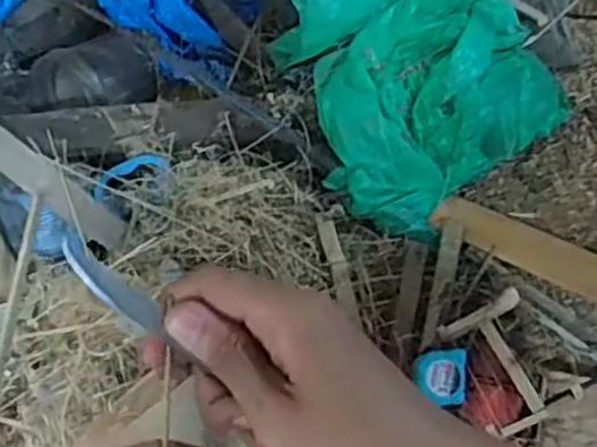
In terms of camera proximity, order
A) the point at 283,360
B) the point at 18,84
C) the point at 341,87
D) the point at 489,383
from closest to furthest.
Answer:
the point at 283,360 < the point at 489,383 < the point at 341,87 < the point at 18,84

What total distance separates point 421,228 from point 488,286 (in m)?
0.11

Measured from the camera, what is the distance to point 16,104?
105.8 cm

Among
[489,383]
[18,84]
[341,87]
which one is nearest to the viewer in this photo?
[489,383]

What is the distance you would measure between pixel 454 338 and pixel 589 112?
1.326 feet

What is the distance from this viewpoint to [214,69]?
100.5 centimetres

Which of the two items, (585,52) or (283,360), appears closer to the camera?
(283,360)

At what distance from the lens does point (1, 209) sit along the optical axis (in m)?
0.93

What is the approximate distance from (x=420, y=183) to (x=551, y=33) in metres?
0.33

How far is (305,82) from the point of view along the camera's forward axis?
3.087 feet

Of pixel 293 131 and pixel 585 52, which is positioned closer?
pixel 293 131

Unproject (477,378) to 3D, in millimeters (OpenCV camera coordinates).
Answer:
(190, 165, 815)

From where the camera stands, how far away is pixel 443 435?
0.28 metres

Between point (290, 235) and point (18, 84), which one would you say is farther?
point (18, 84)

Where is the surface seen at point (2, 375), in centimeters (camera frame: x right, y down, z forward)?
(-32.1, 16.5, 80.8)

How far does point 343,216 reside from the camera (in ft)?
3.04

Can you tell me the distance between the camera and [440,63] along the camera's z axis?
0.93m

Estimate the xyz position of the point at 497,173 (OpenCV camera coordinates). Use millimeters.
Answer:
(264, -66, 1021)

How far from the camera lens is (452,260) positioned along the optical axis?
2.924ft

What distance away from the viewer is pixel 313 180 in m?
0.95

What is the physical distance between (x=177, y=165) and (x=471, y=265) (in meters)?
0.37

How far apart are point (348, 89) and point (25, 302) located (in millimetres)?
451

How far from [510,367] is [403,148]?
0.27 meters
